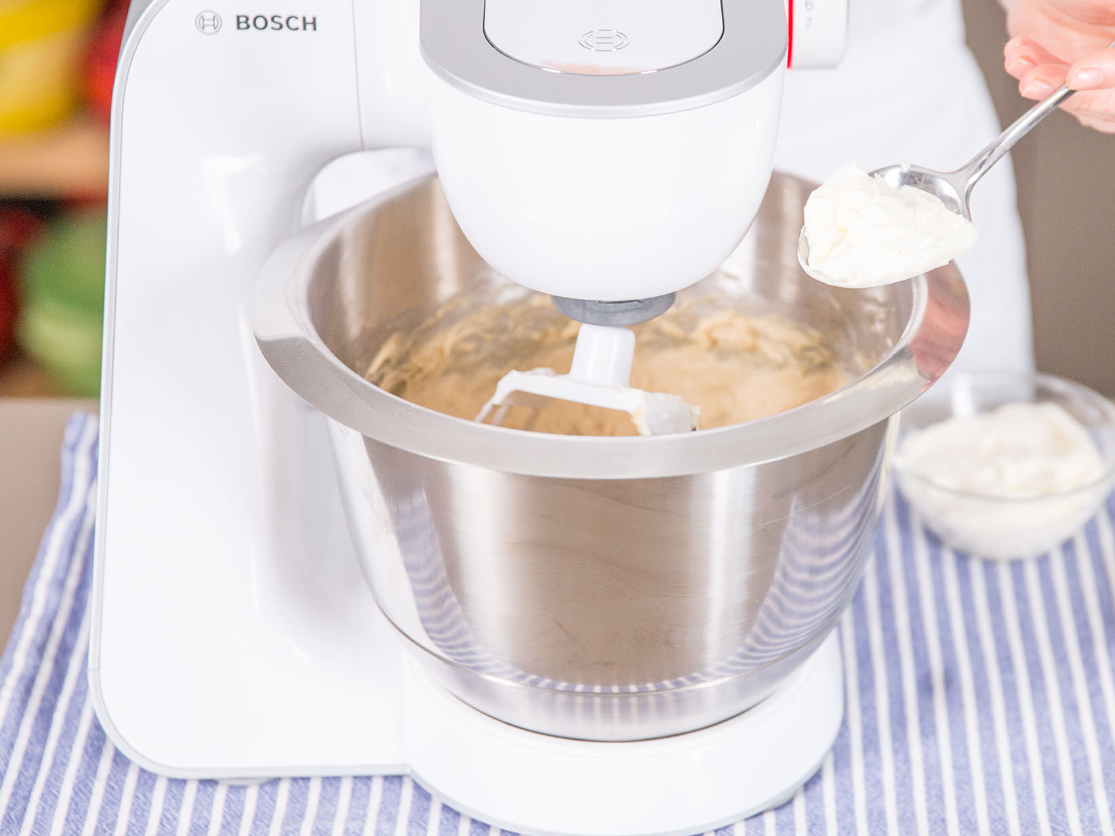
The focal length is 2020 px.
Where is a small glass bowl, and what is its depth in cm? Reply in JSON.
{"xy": [1012, 513], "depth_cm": 85.1}
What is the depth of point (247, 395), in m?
0.721
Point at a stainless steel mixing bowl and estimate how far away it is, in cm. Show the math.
Location: (597, 513)
Edge pixels: (270, 362), (869, 546)
Apparent span = sqrt((869 - 270)^2 + (546 - 362)^2) = 627 px
Actual span ≈ 20.6 cm
Depth = focal length * actual span / apparent span = 2020 * 20.6 / 627 = 66.4 cm
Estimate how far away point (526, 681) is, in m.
0.685
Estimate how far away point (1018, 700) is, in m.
0.788
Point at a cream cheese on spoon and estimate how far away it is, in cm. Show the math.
Location: (879, 231)
Edge pixels: (805, 228), (977, 235)
Apparent span = sqrt((977 - 805)^2 + (235 - 228)^2) = 172 px
Actual span ≈ 5.5 cm
Depth = focal length * actual span / apparent span = 2020 * 5.5 / 172 = 64.6 cm
